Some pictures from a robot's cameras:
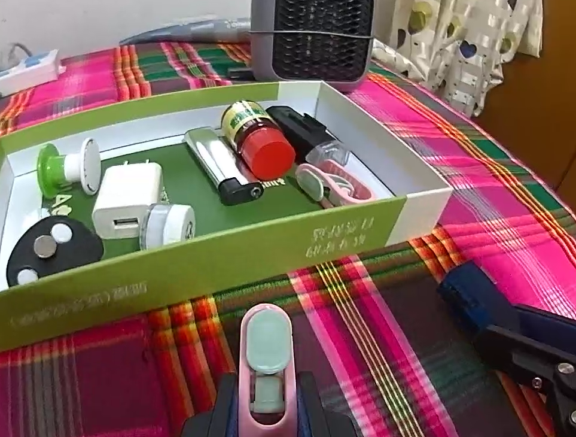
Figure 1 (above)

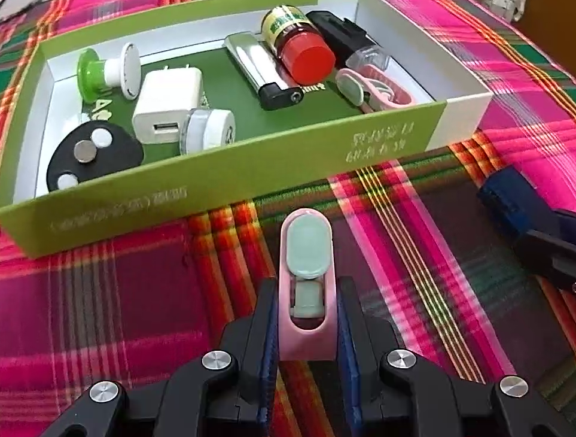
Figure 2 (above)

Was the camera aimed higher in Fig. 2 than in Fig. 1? No
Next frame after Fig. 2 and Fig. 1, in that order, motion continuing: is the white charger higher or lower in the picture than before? Lower
